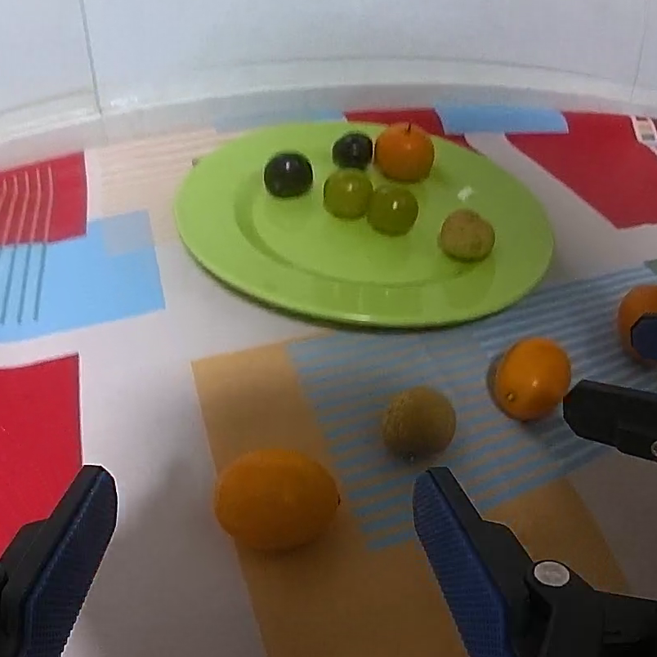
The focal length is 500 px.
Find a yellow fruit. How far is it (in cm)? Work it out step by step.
Pixel: (417, 428)
Endpoints: (419, 386), (419, 458)
Apparent span = 458 - 386 = 72 px
Physical span ≈ 2.5 cm
Depth = focal length · physical span / apparent span = 500 · 2.5 / 72 = 17.4 cm
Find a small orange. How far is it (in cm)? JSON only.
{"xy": [531, 376], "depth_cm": 17.1}
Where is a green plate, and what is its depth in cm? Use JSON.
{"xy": [281, 251], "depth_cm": 25.9}
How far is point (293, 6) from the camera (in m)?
0.319
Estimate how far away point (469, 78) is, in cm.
38.3
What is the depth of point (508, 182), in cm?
29.0
